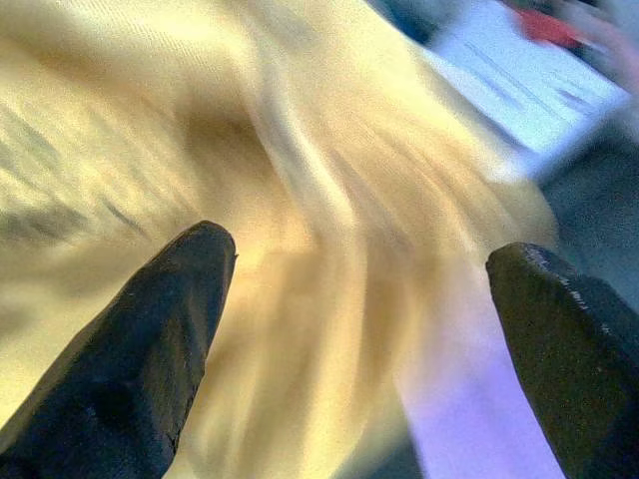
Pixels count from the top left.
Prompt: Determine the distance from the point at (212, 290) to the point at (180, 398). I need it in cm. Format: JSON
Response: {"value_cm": 2.2}

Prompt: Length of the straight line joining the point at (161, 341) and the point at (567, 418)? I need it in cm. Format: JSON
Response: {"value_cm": 7.3}

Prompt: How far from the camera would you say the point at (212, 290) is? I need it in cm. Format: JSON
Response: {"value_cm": 8.6}

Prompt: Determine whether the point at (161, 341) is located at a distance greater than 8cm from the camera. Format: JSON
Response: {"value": false}

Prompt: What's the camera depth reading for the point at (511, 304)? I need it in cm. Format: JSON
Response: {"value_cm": 9.2}

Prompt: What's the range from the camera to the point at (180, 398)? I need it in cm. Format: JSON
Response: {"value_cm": 7.3}

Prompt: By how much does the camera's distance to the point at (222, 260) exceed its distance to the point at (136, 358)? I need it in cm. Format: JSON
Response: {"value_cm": 3.5}

